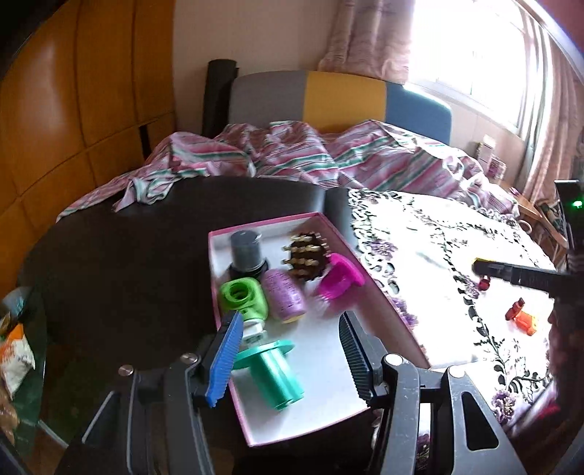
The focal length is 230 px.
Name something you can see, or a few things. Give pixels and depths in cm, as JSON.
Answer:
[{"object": "brown pegged brush", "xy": [307, 258], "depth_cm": 28.3}, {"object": "striped quilt", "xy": [292, 154], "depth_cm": 69.8}, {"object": "purple bottle", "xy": [285, 300], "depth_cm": 24.9}, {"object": "pink-rimmed white box", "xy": [266, 224], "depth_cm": 36.3}, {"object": "teal flanged tube", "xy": [274, 373], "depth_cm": 17.4}, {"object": "grey cylinder", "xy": [246, 250], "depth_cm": 27.1}]

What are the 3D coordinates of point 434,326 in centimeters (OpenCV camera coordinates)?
(19.8, 9.6, 25.0)

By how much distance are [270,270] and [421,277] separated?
24.2 cm

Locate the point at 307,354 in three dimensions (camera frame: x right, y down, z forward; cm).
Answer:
(1.9, 10.7, 22.6)

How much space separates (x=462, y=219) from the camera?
48.4 centimetres

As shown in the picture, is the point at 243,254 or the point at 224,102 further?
the point at 224,102

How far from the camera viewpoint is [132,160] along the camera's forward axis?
89.5 centimetres

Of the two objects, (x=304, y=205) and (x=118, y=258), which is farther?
(x=304, y=205)

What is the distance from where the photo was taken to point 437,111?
0.758 metres

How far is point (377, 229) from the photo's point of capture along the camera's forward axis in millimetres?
407

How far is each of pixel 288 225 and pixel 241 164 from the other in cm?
36.4

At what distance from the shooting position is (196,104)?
112.0 centimetres

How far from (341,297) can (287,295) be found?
0.248 feet

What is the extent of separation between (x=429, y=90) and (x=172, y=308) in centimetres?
154.2

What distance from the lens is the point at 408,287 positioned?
0.303 m

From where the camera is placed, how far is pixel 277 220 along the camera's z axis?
367 mm

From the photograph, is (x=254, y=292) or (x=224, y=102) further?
(x=224, y=102)

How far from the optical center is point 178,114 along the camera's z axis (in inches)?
45.69
